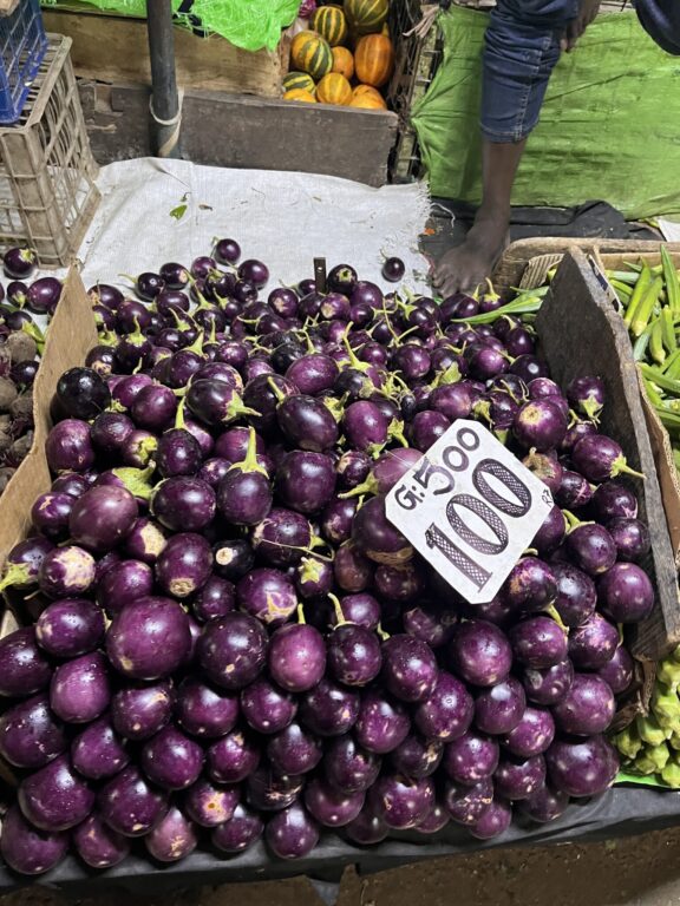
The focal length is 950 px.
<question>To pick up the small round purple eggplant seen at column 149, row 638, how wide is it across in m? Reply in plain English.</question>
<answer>Maybe 0.078 m.</answer>
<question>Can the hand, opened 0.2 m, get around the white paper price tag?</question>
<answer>Yes</answer>
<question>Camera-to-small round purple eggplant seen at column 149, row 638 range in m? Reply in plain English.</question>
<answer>Its depth is about 0.837 m.</answer>
